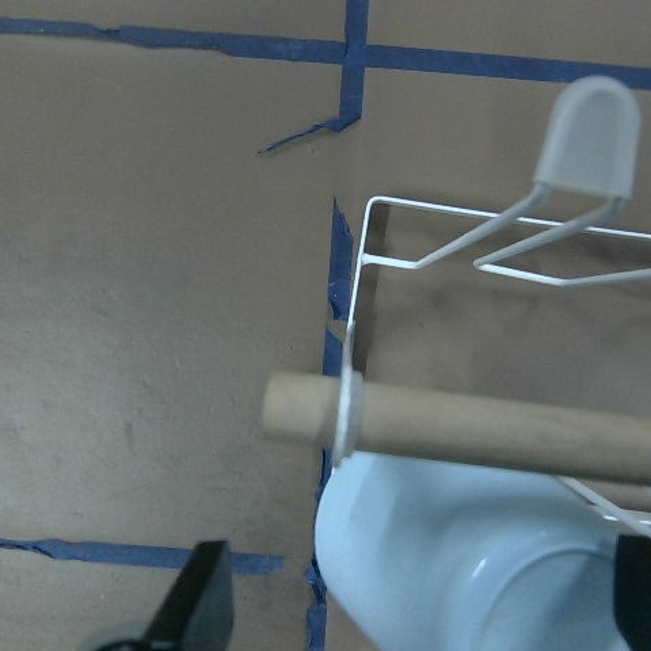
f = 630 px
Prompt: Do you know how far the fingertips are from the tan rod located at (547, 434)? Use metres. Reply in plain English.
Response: The distance separating the tan rod located at (547, 434) from the fingertips is 0.062m.

